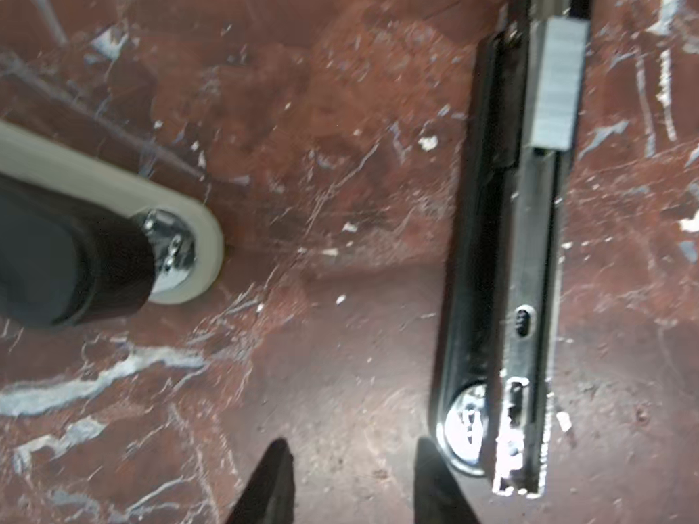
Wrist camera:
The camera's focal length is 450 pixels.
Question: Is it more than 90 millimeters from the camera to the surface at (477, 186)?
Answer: yes

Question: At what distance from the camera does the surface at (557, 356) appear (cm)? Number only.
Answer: 18.1

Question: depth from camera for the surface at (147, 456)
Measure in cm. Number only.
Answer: 18.4

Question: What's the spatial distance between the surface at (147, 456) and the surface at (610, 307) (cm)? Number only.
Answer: 18.6

